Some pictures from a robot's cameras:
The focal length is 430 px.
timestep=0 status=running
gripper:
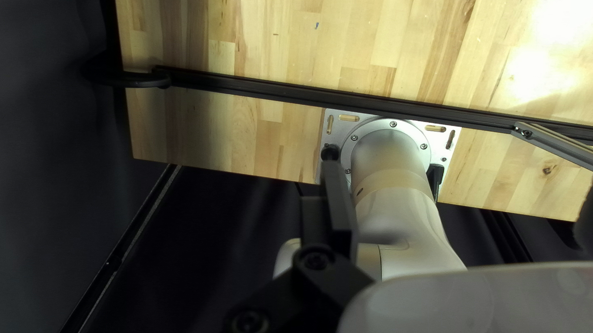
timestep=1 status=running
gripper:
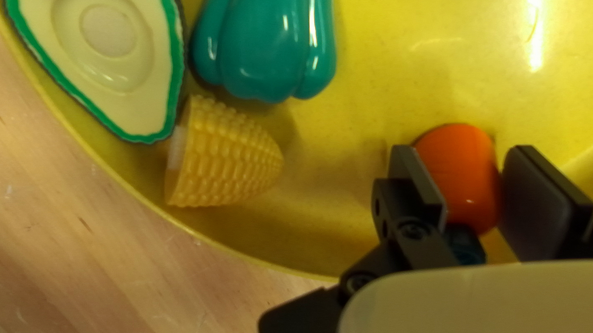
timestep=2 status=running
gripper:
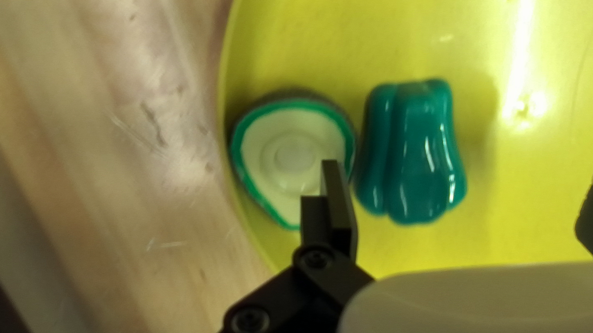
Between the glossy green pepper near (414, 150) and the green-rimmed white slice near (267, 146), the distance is 5.6 centimeters.
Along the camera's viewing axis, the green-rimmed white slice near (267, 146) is 16.6 centimeters out.
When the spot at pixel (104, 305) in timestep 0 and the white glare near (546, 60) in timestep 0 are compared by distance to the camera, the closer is the white glare near (546, 60) in timestep 0.
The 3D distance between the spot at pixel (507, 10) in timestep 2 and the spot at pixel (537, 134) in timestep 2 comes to 5.6 centimeters.
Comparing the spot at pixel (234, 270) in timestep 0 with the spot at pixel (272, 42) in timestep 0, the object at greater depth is the spot at pixel (234, 270) in timestep 0.
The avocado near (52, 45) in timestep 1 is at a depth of 12.5 centimeters.
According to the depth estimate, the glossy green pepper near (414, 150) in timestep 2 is 16.4 centimeters from the camera.
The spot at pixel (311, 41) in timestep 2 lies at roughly 17.0 centimeters from the camera.
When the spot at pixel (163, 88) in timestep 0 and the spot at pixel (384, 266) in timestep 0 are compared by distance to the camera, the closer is the spot at pixel (384, 266) in timestep 0.
